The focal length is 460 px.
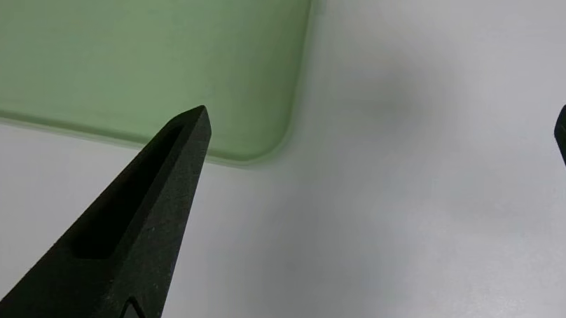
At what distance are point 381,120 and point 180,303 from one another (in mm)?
184

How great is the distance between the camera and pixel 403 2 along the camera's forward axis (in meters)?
0.293

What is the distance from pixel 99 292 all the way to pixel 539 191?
0.885 feet

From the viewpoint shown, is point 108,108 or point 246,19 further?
point 108,108

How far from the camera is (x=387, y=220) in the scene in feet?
0.950

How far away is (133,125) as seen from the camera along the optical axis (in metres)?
0.337

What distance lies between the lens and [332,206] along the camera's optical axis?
30.0 centimetres

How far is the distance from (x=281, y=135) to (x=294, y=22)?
7.8 cm

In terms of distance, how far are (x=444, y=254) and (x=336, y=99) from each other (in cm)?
12.3

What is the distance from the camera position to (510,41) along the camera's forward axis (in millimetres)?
274

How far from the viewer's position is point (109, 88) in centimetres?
34.3

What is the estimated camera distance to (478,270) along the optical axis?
27.4cm

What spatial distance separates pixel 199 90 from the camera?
32.5 cm

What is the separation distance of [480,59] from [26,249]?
0.346m

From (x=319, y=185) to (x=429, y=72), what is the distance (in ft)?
0.341

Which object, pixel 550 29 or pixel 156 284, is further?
pixel 550 29

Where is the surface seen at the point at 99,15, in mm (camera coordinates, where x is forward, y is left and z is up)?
(348, 134, 106)

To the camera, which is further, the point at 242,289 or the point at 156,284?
the point at 242,289

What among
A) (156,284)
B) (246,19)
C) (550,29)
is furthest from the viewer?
(246,19)

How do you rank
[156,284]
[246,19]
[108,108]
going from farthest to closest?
[108,108] > [246,19] > [156,284]

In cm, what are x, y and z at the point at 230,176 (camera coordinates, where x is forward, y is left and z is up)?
(31.9, 3.5, -1.2)

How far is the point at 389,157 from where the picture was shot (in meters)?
0.291

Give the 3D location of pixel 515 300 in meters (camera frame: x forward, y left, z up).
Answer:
(0.267, -0.143, -0.088)
